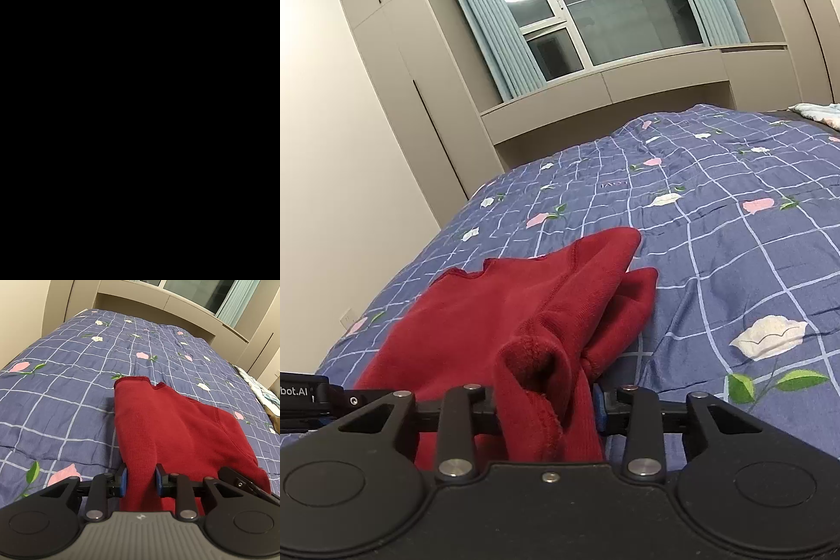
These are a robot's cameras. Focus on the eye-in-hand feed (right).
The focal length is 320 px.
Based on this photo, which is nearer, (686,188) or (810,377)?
(810,377)

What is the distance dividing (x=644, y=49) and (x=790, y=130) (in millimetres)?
1867

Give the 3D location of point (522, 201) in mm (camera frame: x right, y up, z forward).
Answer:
(-80, 172, 693)

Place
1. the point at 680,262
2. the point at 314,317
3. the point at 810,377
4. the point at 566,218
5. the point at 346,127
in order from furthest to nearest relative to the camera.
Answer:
the point at 346,127
the point at 314,317
the point at 566,218
the point at 680,262
the point at 810,377

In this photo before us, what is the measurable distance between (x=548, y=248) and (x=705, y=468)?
37.6 centimetres

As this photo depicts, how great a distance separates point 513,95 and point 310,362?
185.8cm

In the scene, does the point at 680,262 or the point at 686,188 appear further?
the point at 686,188

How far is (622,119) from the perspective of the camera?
1.586 metres

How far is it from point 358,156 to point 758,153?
1671mm

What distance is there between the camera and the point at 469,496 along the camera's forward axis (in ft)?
0.149

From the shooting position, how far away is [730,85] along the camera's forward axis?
1.292 meters

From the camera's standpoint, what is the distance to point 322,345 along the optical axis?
97.1cm

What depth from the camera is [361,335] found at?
0.398 metres

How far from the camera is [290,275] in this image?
0.894 m

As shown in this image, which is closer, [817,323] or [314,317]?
[817,323]

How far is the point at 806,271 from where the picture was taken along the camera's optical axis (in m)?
0.194

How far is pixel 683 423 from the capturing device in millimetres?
87

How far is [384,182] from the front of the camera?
4.913 ft

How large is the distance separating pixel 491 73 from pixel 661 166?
174.5cm

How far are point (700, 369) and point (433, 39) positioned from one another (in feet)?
6.394

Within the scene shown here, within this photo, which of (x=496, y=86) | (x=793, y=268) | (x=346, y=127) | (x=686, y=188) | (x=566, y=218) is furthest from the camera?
(x=496, y=86)

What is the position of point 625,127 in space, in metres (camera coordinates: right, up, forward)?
(0.242, 0.565, 1.082)

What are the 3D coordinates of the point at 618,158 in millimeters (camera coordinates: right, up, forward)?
(148, 309, 773)
